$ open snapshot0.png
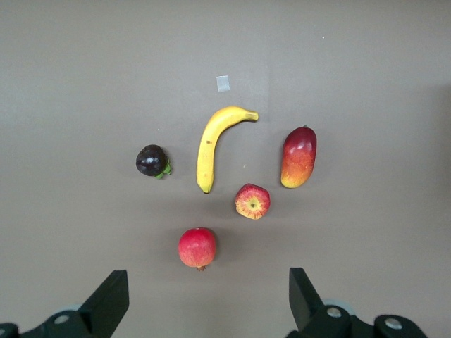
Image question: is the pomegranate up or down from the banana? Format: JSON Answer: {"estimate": "down"}
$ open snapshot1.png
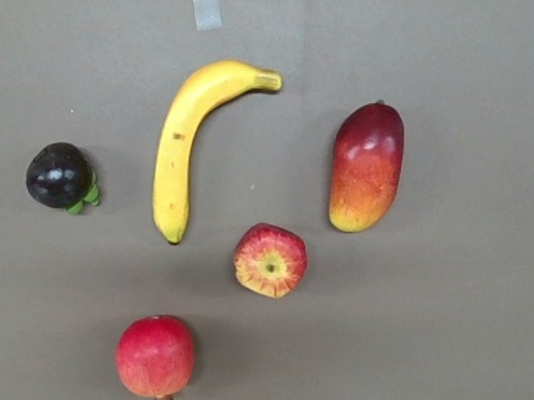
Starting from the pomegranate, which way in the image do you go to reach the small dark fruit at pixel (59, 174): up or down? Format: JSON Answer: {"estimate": "up"}
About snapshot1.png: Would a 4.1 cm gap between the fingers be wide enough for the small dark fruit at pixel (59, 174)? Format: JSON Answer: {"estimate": false}
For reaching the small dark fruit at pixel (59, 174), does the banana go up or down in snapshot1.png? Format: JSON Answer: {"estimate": "down"}
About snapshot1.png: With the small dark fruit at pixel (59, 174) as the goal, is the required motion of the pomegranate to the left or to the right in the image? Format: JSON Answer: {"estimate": "left"}
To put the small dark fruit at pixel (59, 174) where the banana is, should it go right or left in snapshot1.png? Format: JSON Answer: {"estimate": "right"}
